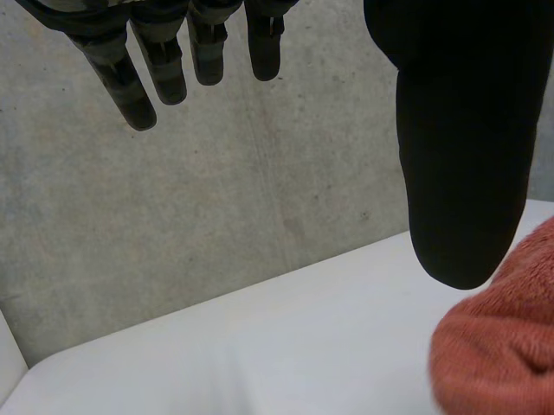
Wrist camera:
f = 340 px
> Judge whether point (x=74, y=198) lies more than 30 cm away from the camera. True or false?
true
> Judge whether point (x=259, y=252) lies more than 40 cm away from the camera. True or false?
true
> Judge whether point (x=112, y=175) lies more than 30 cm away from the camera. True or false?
true
